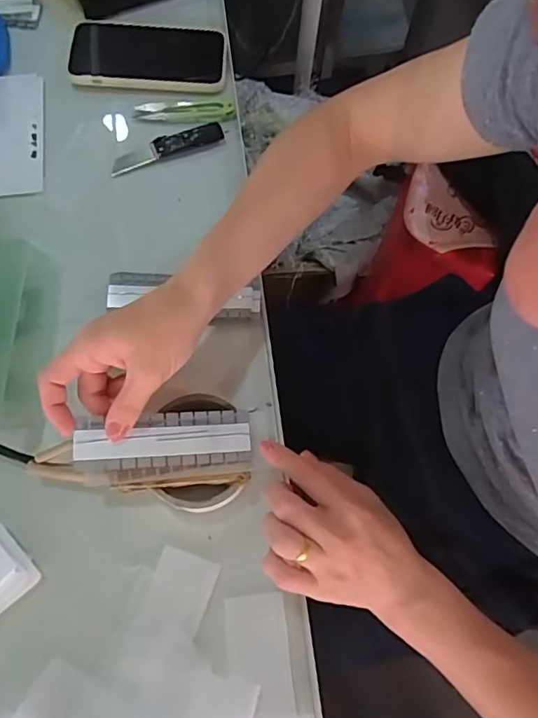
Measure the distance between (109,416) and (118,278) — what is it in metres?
0.159

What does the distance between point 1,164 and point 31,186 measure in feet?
0.134

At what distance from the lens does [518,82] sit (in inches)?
11.31

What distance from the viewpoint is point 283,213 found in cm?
41.9

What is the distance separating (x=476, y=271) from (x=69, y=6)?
69.7cm

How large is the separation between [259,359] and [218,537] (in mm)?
152

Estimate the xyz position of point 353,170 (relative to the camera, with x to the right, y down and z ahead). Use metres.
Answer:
(0.068, -0.152, 0.431)

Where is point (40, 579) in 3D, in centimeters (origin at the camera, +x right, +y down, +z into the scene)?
(-16.9, 16.4, 39.6)

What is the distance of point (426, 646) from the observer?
36.9 centimetres

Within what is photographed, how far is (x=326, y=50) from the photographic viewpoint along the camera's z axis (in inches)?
57.35

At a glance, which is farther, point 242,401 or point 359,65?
point 359,65

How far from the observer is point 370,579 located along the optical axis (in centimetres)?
36.4

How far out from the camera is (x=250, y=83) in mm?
1068

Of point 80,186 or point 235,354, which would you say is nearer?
point 235,354

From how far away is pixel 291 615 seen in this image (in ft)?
1.319

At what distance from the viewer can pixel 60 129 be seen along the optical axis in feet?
1.770

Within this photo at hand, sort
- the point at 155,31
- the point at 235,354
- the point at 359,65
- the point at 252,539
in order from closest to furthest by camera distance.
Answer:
1. the point at 252,539
2. the point at 235,354
3. the point at 155,31
4. the point at 359,65

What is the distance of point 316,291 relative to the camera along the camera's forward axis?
1.074 metres

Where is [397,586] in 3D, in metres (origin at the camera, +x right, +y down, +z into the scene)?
(0.088, 0.156, 0.366)

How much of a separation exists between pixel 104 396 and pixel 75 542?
12.1 centimetres

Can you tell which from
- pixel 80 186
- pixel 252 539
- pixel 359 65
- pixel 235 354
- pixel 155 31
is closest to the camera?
pixel 252 539

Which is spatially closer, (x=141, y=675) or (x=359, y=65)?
(x=141, y=675)

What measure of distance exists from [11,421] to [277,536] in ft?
0.795
